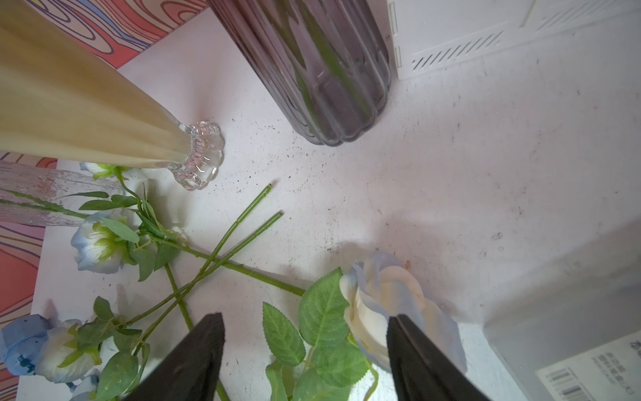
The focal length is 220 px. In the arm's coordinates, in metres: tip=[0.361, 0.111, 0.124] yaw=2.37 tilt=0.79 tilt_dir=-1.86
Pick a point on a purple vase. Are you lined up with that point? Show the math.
Purple vase: at (311, 70)
Spot straight below the gripper: (347, 303)
Gap right in the image ≈ -0.012 m
Gap up in the image ≈ 0.142 m
Image right, in the arm's axes = (cos(yaw), sin(yaw)) = (cos(2.37), sin(2.37)) = (-0.717, 0.697)
Image up, in the arm's axes = (-sin(yaw), cos(yaw)) = (-0.697, -0.717)
Move = gap right × image right + gap up × image up = -0.012 × (-0.717, 0.697) + 0.142 × (-0.697, -0.717) = (-0.090, -0.110) m
Goal = tip + move = (0.361, 0.111) + (-0.090, -0.110) = (0.271, 0.001) m
Distance to move = √((-0.090)² + (-0.110)²) = 0.142 m
Lined up (within 0.02 m)? 0.142 ≥ 0.02, so no
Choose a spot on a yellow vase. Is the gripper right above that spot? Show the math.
Yellow vase: at (86, 114)
Spot straight below the gripper: (347, 303)
Gap right in the image ≈ -0.193 m
Gap up in the image ≈ 0.129 m
Image right, in the arm's axes = (cos(yaw), sin(yaw)) = (cos(2.37), sin(2.37)) = (-0.717, 0.697)
Image up, in the arm's axes = (-sin(yaw), cos(yaw)) = (-0.697, -0.717)
Move = gap right × image right + gap up × image up = -0.193 × (-0.717, 0.697) + 0.129 × (-0.697, -0.717) = (0.048, -0.227) m
Goal = tip + move = (0.361, 0.111) + (0.048, -0.227) = (0.409, -0.116) m
Distance to move = √(0.048² + (-0.227)²) = 0.232 m
Lined up (within 0.02 m)? 0.232 ≥ 0.02, so no
